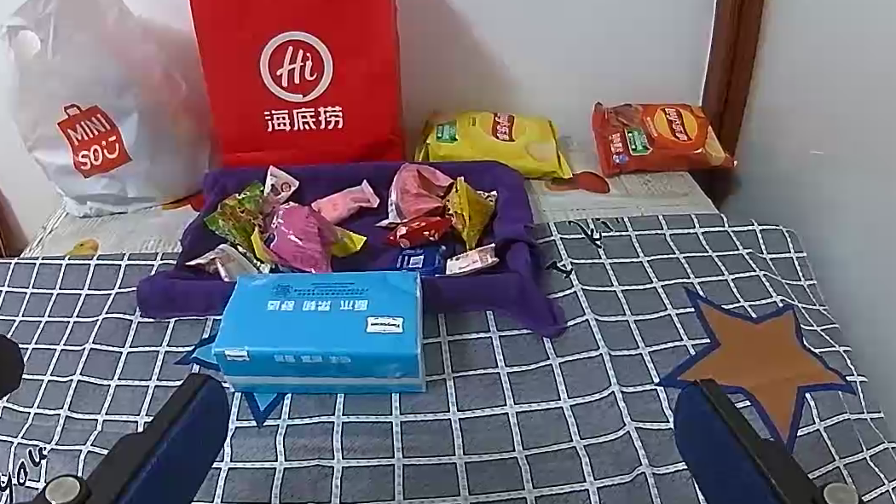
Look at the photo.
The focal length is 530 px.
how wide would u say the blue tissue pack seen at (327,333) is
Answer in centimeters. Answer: 9.4
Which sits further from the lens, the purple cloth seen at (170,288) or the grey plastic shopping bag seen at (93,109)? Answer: grey plastic shopping bag
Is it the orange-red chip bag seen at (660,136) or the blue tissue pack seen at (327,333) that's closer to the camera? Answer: blue tissue pack
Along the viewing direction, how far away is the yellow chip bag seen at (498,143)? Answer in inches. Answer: 25.2
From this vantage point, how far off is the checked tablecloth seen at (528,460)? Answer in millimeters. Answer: 338
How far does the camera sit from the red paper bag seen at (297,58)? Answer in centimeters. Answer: 54.3
